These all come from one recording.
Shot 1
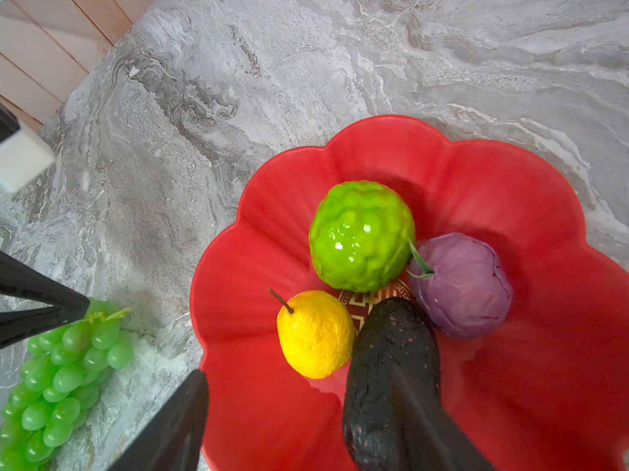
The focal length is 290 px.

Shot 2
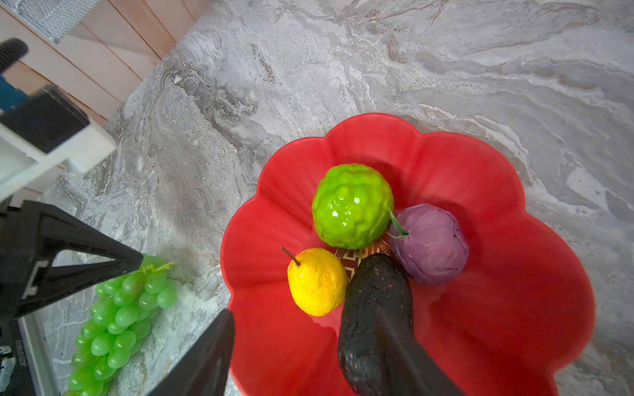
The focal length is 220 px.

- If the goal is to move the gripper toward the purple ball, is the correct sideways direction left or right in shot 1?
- Right.
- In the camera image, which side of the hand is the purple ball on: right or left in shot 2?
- Right.
